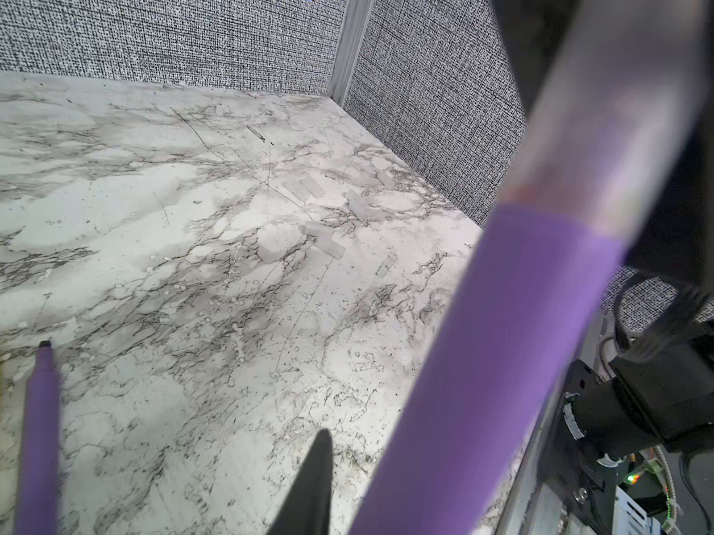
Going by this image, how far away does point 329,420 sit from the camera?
243 millimetres

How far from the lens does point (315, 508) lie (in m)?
0.06

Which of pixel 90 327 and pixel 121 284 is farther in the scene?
pixel 121 284

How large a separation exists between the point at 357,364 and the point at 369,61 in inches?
27.58

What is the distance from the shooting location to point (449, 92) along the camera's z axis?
62.7 cm

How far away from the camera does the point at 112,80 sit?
1.578ft

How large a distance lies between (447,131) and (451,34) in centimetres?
16.5

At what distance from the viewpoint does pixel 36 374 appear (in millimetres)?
186

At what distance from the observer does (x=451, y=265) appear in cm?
46.4

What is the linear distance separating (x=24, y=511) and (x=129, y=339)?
0.10m

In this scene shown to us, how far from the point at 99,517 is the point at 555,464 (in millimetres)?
364

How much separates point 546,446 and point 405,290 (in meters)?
0.21

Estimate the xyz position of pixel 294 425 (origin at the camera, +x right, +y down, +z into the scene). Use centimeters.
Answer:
(-4.8, 11.6, 23.1)

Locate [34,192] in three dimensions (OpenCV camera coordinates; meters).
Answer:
(-0.300, -0.065, 0.283)

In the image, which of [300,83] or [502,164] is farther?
[300,83]

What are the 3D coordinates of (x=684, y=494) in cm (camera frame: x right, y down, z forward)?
(37.2, 24.1, 32.8)

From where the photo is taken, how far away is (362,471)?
8.96 inches

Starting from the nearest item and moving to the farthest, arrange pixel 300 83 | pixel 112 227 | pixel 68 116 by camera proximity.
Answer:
pixel 112 227 → pixel 68 116 → pixel 300 83

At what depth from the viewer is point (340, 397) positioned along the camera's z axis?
259 millimetres

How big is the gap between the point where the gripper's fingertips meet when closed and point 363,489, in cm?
16.3

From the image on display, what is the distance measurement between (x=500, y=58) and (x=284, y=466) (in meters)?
0.68

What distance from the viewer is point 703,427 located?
9.40 inches

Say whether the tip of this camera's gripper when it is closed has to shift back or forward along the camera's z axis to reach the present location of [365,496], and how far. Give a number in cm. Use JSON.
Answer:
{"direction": "back", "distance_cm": 4.0}

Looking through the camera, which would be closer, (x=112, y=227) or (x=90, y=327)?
(x=90, y=327)

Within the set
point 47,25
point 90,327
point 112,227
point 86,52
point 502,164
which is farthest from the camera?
point 502,164

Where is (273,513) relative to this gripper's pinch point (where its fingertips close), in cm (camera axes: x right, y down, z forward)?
(-5.5, 9.7, 9.6)

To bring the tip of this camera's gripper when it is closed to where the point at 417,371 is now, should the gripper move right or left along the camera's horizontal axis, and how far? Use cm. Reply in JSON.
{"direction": "right", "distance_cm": 6.3}
